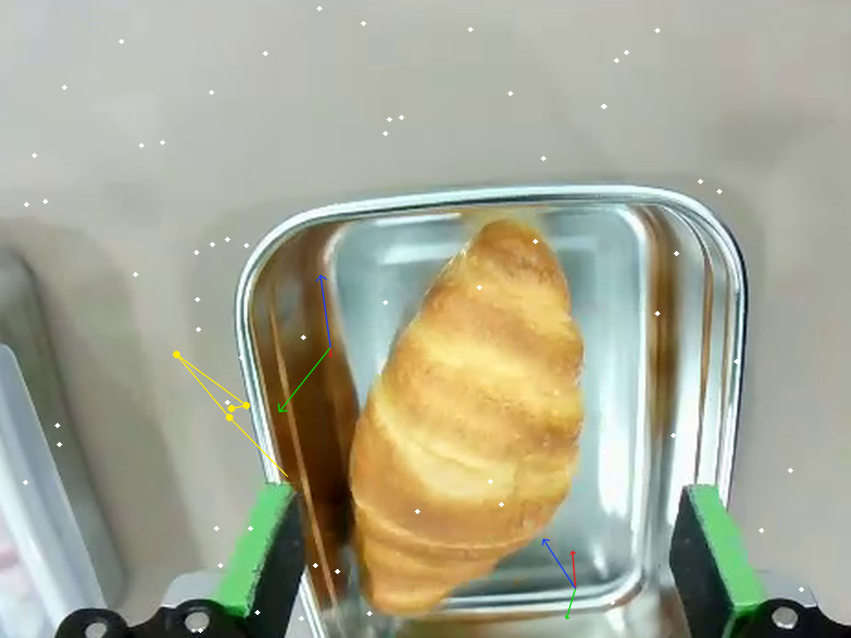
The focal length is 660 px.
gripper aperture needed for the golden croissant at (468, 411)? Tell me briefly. 6.4 cm wide.
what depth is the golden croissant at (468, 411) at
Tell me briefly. 17.4 cm from the camera.
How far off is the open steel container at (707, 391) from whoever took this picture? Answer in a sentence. Its depth is about 18.4 cm.
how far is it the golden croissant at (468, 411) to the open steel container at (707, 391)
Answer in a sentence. They're about 6.9 cm apart.
